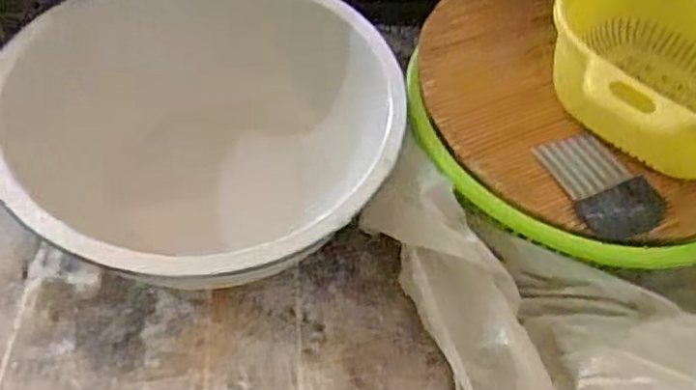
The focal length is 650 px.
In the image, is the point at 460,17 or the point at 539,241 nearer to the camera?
the point at 539,241

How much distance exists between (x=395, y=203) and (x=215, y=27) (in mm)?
301

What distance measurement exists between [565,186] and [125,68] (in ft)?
1.579

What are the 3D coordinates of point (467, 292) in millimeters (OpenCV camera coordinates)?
(104, 84, 566)

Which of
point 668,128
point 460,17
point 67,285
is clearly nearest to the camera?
point 668,128

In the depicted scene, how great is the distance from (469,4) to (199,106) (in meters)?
0.329

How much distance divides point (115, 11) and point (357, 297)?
0.391m

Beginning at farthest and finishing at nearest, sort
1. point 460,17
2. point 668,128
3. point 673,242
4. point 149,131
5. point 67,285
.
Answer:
point 149,131 → point 460,17 → point 67,285 → point 673,242 → point 668,128

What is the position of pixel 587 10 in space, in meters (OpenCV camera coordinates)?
(0.225, -0.174, 0.612)

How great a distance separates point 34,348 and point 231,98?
0.342 m

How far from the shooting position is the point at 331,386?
0.564 meters

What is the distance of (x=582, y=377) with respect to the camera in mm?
524

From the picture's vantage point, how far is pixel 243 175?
810 mm

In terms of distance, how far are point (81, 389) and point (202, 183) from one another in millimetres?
326

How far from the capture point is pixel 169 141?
78.8 cm

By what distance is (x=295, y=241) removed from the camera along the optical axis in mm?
500

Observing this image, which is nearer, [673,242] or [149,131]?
[673,242]

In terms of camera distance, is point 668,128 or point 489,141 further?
point 489,141

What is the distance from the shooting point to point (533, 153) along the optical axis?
0.609 m

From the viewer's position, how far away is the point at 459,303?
0.568 m

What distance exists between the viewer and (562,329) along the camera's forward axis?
22.41 inches

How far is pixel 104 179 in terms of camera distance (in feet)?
2.635

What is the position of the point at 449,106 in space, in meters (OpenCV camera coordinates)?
(0.100, -0.087, 0.638)
